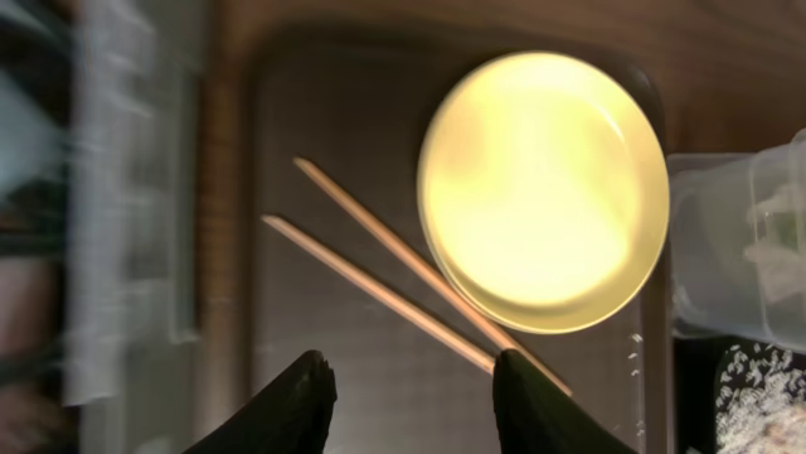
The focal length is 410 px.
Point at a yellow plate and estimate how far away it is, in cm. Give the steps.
Pixel: (544, 180)
Opposite edges: (543, 53), (543, 332)
Size in pixels = 332 − 53 = 279 px
True size ≈ 18.6 cm
Depth = focal length × true size ÷ size in pixels = 410 × 18.6 ÷ 279 = 27.3 cm
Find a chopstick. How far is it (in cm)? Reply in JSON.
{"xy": [398, 247], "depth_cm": 26.0}
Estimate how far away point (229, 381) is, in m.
0.233
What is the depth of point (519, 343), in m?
0.277
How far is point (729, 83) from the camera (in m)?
0.325
